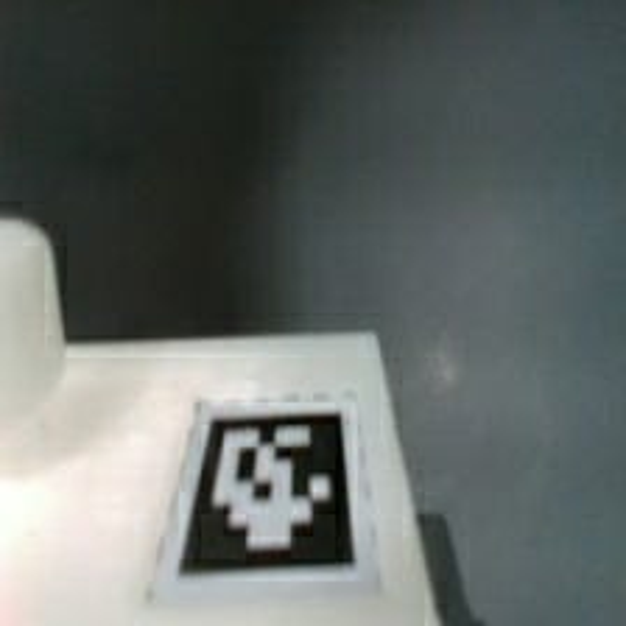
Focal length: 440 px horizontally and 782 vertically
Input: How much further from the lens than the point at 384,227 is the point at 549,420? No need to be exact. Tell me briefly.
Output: It's 2 centimetres farther away.
